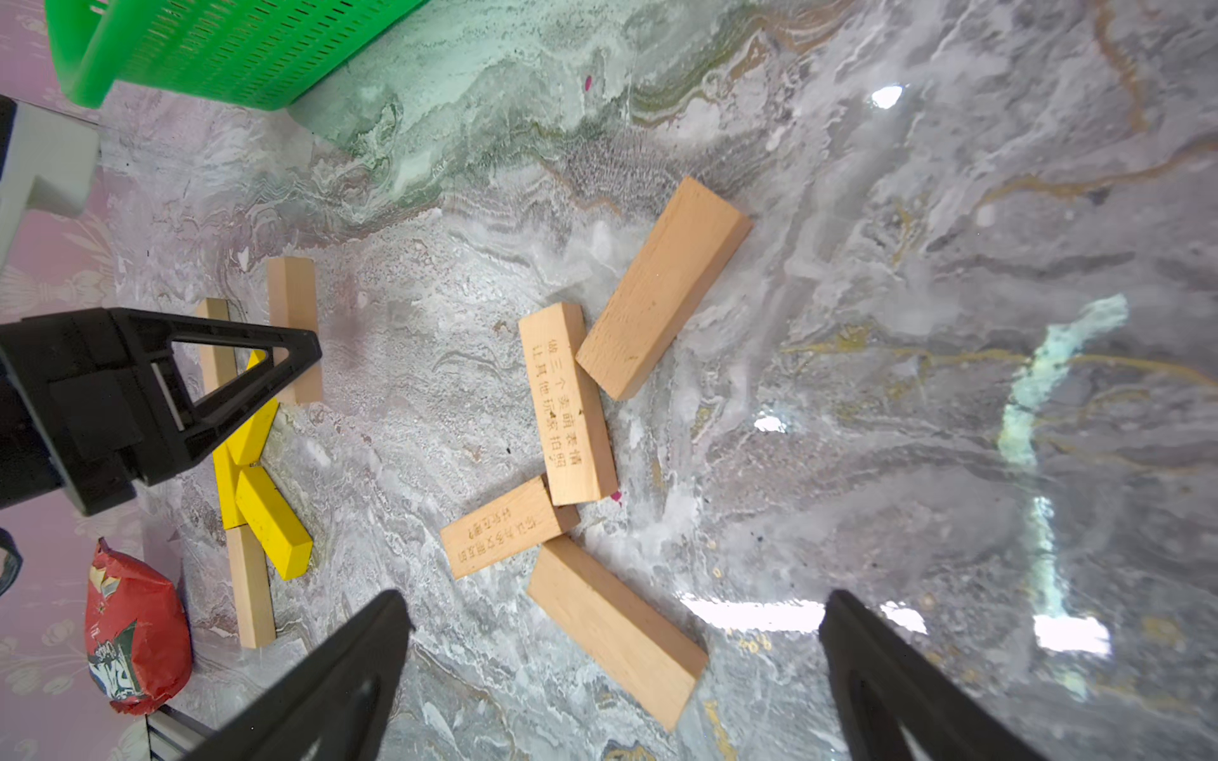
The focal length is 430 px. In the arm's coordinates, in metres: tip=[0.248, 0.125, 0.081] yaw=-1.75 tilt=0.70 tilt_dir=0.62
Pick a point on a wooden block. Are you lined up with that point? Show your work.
Wooden block: pixel (700, 231)
Where the gripper would land if it went straight down: (713, 521)
Error right in the picture: about 0.001 m
Error up in the picture: about 0.094 m
Picture right, in the arm's axes = (cos(yaw), sin(yaw)) = (cos(-1.75), sin(-1.75)) = (-0.178, -0.984)
Picture up, in the arm's axes = (-sin(yaw), cos(yaw)) = (0.984, -0.178)
Move = error right * picture right + error up * picture up = 0.001 * (-0.178, -0.984) + 0.094 * (0.984, -0.178) = (0.092, -0.018) m
Target = tip + move = (0.248, 0.125) + (0.092, -0.018) = (0.340, 0.107) m
Distance to move = sqrt(0.092^2 + (-0.018)^2) = 0.094 m
Lined up (within 0.02 m)? 0.094 >= 0.02, so no
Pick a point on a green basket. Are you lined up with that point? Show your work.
Green basket: pixel (235, 51)
Where the gripper would land if it went straight down: (713, 521)
Error right in the picture: about -0.241 m
Error up in the picture: about 0.209 m
Picture right, in the arm's axes = (cos(yaw), sin(yaw)) = (cos(-1.75), sin(-1.75)) = (-0.178, -0.984)
Picture up, in the arm's axes = (-sin(yaw), cos(yaw)) = (0.984, -0.178)
Move = error right * picture right + error up * picture up = -0.241 * (-0.178, -0.984) + 0.209 * (0.984, -0.178) = (0.249, 0.200) m
Target = tip + move = (0.248, 0.125) + (0.249, 0.200) = (0.497, 0.325) m
Distance to move = sqrt(0.249^2 + 0.200^2) = 0.319 m
Lined up (within 0.02 m)? 0.319 >= 0.02, so no
